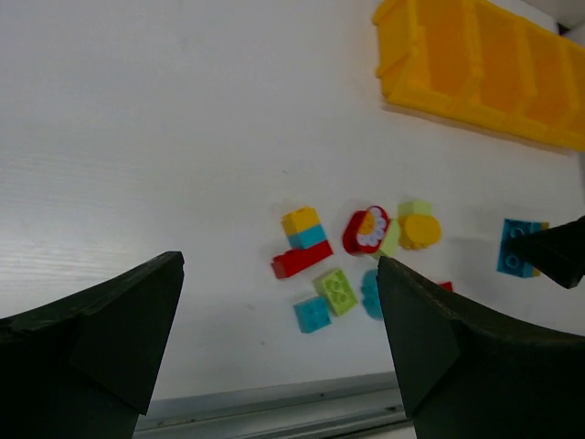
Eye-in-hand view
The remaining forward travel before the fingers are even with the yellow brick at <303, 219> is 17.1cm.
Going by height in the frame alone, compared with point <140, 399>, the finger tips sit higher.
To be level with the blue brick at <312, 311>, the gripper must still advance 9.2cm.
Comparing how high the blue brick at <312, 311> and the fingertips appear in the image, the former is lower.
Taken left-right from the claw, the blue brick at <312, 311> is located 2.7cm to the right.
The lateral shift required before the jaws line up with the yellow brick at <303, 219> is 1.7cm to the right.
